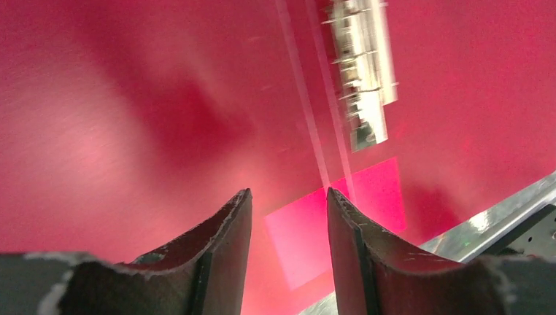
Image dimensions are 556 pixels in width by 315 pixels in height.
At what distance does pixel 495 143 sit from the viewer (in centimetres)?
27.6

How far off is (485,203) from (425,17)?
0.190 m

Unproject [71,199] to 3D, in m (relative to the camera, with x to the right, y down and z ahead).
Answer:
(-0.116, 0.024, 0.182)

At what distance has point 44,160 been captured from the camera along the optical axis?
0.566 feet

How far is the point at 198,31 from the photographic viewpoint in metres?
0.177

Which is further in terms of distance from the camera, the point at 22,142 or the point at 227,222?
the point at 22,142

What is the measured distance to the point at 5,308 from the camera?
0.031 m

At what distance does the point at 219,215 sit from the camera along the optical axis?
0.365 ft

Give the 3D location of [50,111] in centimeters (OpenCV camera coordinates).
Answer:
(-11.7, -2.4, 16.7)

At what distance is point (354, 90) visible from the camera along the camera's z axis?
0.215 m

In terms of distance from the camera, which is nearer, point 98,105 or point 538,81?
point 98,105

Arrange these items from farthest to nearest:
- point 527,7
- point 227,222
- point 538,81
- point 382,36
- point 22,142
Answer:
point 538,81
point 527,7
point 382,36
point 22,142
point 227,222

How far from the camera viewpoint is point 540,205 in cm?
32.4

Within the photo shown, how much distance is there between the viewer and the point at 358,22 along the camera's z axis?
19.2 centimetres

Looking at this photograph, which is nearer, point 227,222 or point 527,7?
point 227,222

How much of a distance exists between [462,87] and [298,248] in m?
0.182

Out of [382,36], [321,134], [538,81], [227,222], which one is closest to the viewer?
[227,222]

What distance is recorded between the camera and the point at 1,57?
0.510 ft

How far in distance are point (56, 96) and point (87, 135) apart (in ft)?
0.078

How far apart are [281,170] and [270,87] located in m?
0.056

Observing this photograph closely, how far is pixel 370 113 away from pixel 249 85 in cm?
8.9

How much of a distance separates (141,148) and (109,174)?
0.023 meters

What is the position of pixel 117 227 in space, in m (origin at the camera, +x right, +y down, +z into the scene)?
(-0.096, 0.042, 0.194)
